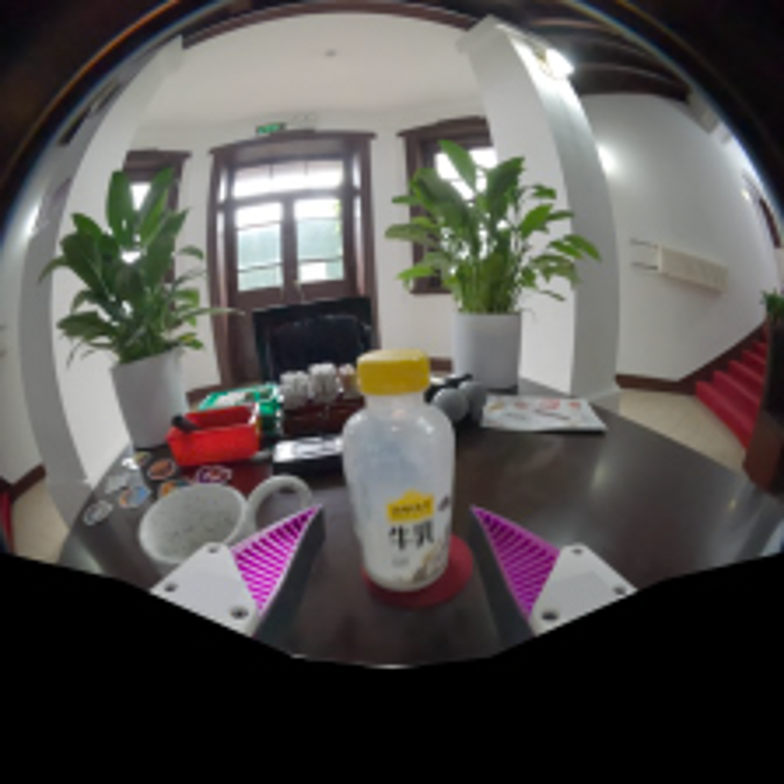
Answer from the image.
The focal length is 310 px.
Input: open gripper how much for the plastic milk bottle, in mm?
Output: 59
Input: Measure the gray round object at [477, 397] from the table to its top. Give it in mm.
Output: 58
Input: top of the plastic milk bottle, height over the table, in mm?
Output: 171
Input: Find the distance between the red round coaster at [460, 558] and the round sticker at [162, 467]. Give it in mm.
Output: 434
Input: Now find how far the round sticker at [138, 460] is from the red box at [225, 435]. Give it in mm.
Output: 212
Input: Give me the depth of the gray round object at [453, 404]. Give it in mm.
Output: 431
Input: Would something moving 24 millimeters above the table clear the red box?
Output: No
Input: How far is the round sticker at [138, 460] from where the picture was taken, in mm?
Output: 368
